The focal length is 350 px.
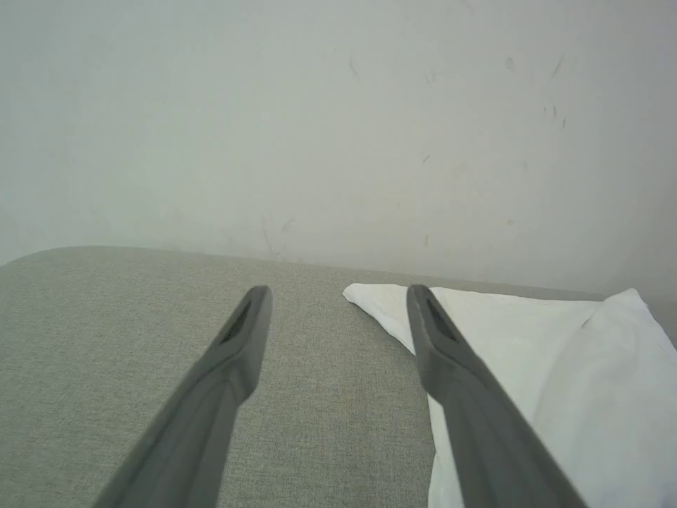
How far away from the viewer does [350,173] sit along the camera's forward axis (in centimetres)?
53.7

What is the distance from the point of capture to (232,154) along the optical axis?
1.758 feet

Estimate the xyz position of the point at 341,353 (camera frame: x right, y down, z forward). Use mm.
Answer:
(3, 85, 298)

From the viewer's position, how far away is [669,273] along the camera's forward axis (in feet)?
1.93

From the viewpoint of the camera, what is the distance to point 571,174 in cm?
51.2

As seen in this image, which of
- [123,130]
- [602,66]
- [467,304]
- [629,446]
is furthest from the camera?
[123,130]

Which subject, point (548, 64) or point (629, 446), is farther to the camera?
point (548, 64)

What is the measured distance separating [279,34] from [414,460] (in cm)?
49.4

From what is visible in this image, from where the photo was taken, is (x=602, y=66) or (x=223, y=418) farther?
(x=602, y=66)

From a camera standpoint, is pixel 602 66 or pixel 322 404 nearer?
pixel 322 404

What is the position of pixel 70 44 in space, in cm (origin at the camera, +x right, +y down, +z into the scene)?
(-37.2, -29.0, 46.8)

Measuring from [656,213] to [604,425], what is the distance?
0.48m

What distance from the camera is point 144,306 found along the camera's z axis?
0.35 m

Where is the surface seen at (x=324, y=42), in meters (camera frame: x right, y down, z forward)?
(-0.020, -0.279, 0.448)

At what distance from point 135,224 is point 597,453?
0.68m

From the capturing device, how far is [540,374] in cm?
27.9

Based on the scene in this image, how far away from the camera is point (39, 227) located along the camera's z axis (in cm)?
62.3

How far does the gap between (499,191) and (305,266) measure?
0.33 metres

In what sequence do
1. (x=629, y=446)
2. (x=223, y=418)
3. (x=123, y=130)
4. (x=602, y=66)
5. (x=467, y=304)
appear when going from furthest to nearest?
(x=123, y=130), (x=602, y=66), (x=467, y=304), (x=629, y=446), (x=223, y=418)

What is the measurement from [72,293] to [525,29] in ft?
2.02

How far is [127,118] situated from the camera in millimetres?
516

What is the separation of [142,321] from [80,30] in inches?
16.75

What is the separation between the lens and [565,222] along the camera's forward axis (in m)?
0.55
